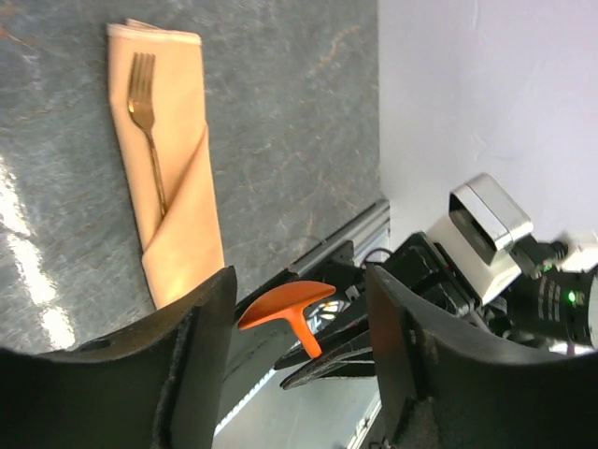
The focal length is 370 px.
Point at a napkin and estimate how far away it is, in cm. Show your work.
Position in the image: (181, 243)
Opposite edges: (124, 165), (208, 157)
Size in pixels = √((208 - 124)² + (165 - 157)²) = 84 px
Physical size ≈ 8.1 cm
Distance from the camera = focal length × physical size / size in pixels = 370 × 8.1 / 84 = 35.7 cm
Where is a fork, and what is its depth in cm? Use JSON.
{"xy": [140, 107], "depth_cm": 30.5}
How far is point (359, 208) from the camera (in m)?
0.726
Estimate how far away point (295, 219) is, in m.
0.545
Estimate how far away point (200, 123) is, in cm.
35.4
